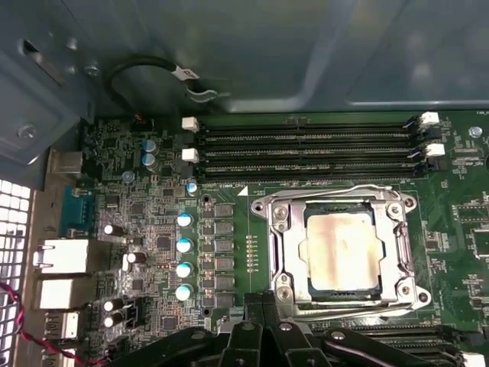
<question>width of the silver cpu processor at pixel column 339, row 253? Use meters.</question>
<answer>0.08</answer>
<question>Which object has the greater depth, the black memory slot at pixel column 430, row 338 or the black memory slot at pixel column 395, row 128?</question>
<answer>black memory slot at pixel column 395, row 128</answer>
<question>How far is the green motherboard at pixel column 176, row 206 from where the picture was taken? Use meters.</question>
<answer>0.19</answer>
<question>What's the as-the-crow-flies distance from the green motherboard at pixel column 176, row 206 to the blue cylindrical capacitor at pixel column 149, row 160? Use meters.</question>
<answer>0.03</answer>
